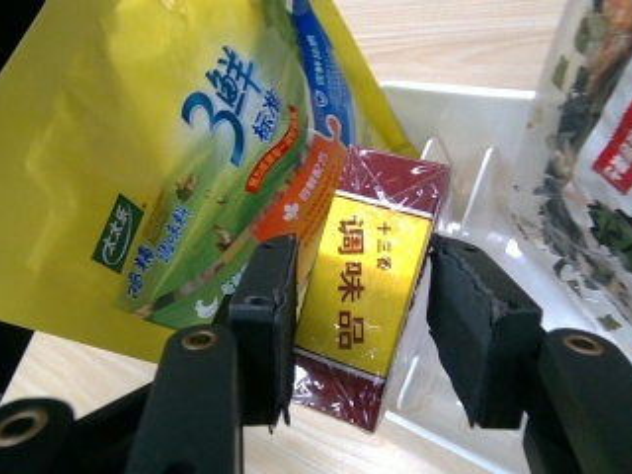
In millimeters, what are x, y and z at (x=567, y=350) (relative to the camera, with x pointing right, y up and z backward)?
(38, -17, -65)

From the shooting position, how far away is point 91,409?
345mm

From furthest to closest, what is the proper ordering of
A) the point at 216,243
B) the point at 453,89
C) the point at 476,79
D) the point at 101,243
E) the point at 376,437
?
1. the point at 476,79
2. the point at 376,437
3. the point at 453,89
4. the point at 216,243
5. the point at 101,243

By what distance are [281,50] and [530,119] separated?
9.2 cm

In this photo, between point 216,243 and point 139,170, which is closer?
point 139,170

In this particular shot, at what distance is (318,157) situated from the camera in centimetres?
15.5

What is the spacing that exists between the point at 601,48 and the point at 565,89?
21 millimetres

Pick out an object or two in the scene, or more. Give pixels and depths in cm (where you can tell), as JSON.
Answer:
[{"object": "red-and-gold box", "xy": [368, 287]}, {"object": "bin", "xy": [467, 127], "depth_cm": 19.4}, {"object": "yellow pouch", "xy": [149, 168], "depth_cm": 10.9}]

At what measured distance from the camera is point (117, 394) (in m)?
0.337

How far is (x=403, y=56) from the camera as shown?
317 millimetres

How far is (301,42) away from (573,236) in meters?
0.128

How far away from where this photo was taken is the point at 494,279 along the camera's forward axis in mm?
78

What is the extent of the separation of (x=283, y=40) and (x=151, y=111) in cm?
5.5

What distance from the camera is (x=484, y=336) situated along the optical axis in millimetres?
73

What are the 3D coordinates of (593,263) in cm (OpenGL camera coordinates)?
(10.7, -1.0, -16.4)

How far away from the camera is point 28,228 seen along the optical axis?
83mm

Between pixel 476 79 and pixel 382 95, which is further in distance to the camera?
pixel 476 79

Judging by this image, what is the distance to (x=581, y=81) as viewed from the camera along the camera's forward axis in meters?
0.121
